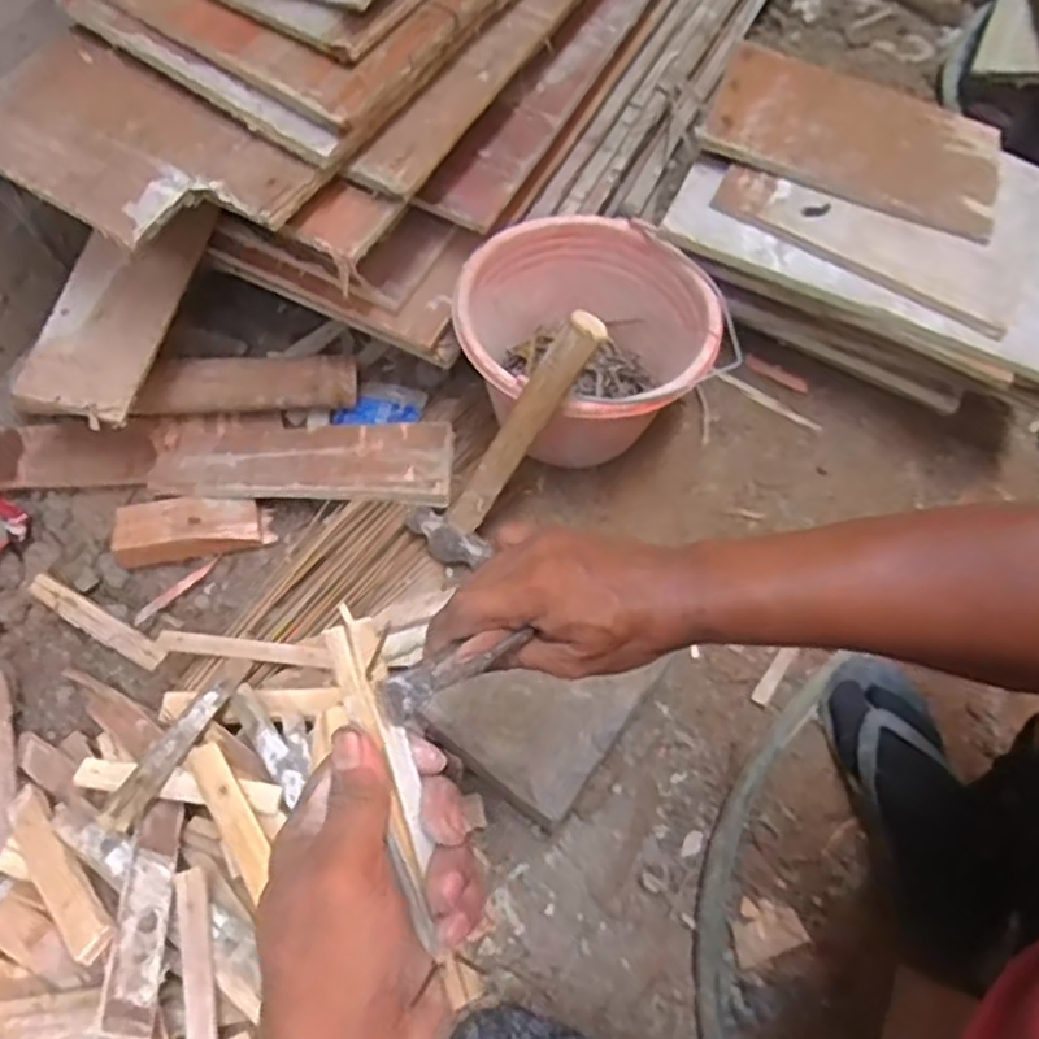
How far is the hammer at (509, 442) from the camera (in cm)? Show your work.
Opposite edges: (607, 335), (431, 555)
True size across the view ≈ 25.2 cm
Apparent size = √((607 - 431)² + (555 - 335)²) = 282 px
Focal length ≈ 850 px
Distance from the camera = focal length × true size / apparent size = 850 × 25.2 / 282 = 76.0 cm
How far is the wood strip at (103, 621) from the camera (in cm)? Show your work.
Opposite edges: (31, 581), (160, 663)
True size across the view ≈ 14.7 cm
Apparent size = √((160 - 31)² + (663 - 581)²) = 153 px
Distance from the camera = focal length × true size / apparent size = 850 × 14.7 / 153 = 81.7 cm
